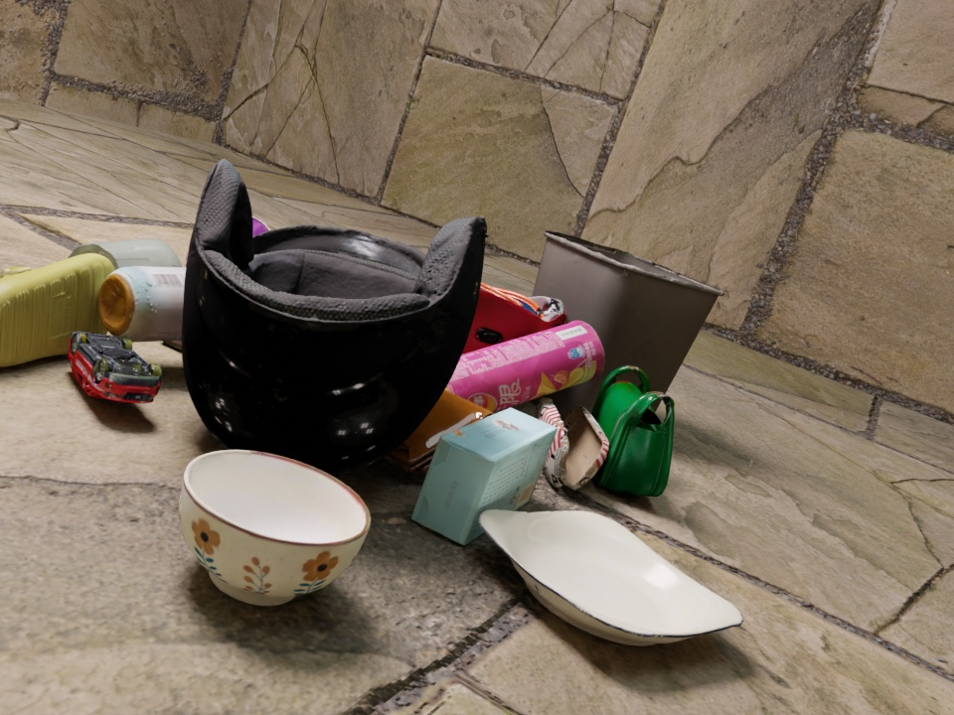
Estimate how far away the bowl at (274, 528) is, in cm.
54.2
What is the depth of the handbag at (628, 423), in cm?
95.8
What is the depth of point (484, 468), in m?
0.740
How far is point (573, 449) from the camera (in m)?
0.903
